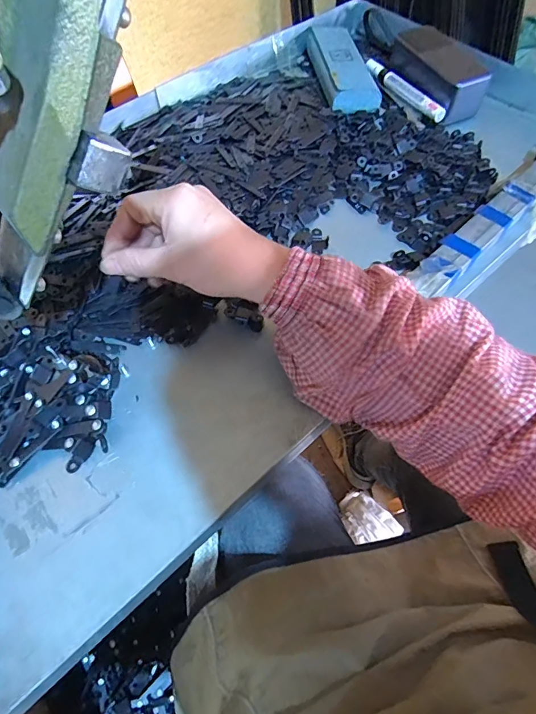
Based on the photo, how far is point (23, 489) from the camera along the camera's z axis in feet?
0.967

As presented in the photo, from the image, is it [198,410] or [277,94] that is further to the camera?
[277,94]

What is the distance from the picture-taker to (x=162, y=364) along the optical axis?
1.128ft

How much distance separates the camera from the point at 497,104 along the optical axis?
505 millimetres

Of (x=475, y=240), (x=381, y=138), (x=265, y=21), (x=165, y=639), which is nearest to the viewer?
(x=475, y=240)

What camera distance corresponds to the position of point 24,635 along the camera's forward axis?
10.00 inches

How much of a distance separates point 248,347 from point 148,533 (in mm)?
159

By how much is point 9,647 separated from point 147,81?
4.513ft

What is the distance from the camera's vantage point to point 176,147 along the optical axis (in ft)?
1.479

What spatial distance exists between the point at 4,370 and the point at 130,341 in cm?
9.8

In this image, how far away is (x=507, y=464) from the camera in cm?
26.4

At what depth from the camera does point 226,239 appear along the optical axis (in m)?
0.277

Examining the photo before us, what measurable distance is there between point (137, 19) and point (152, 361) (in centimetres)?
117.7

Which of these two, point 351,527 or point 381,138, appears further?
point 351,527

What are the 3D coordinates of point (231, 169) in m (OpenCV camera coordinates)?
(-0.038, -0.196, 0.431)

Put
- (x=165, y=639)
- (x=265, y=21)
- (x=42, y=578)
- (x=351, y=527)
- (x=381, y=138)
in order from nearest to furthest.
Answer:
1. (x=42, y=578)
2. (x=381, y=138)
3. (x=165, y=639)
4. (x=351, y=527)
5. (x=265, y=21)

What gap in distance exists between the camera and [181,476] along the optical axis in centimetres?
29.9

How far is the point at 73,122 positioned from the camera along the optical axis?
159mm

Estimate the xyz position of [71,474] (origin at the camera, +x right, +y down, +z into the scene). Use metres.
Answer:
(-0.142, 0.085, 0.298)

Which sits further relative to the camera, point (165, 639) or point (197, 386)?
point (165, 639)

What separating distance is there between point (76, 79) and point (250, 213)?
0.875 feet

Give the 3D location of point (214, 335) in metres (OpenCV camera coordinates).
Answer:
(-0.046, -0.019, 0.356)

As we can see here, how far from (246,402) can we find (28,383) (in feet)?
0.544
